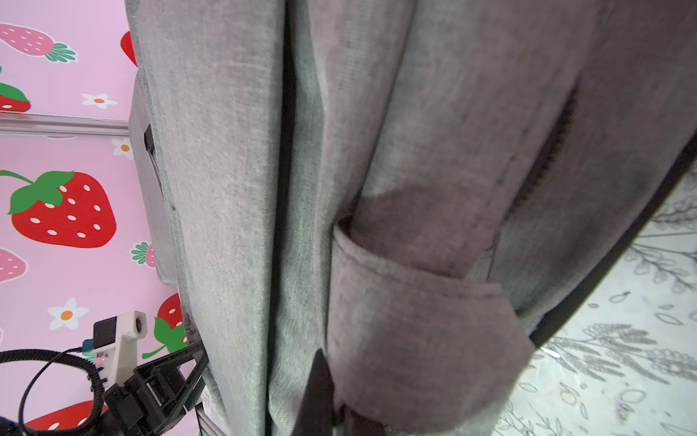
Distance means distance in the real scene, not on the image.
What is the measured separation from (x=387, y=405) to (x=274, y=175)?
0.254 feet

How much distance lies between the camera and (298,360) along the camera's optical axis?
0.430 feet

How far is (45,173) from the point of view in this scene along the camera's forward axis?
0.574 m

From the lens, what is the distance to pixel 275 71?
83mm

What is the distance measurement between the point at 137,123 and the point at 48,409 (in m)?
0.589

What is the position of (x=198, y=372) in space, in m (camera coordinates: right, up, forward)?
(-0.178, -0.170, 0.301)

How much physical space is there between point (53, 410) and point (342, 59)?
872mm

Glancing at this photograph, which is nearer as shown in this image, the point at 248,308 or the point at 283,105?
the point at 283,105

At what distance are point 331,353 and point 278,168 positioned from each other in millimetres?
63

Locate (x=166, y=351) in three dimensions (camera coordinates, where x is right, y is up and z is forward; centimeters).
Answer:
(-48.8, -33.2, 67.7)

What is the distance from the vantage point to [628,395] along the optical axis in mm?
121

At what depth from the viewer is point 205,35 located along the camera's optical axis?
0.105m

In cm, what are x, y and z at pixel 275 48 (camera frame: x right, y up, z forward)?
(-2.3, 4.9, 8.0)

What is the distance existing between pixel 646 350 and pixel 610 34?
11.7cm

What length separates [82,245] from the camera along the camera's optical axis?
597 millimetres

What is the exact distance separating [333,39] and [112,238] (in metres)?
0.838

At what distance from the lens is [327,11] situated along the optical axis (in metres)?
0.064

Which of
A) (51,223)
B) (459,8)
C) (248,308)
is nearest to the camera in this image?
(459,8)

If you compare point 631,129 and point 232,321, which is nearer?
point 631,129

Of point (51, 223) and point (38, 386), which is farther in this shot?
point (51, 223)

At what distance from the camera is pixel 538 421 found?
14.6 centimetres

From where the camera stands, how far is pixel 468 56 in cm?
5.8

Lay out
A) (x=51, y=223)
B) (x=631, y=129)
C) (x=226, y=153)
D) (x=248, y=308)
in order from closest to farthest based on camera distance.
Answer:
(x=631, y=129) → (x=226, y=153) → (x=248, y=308) → (x=51, y=223)
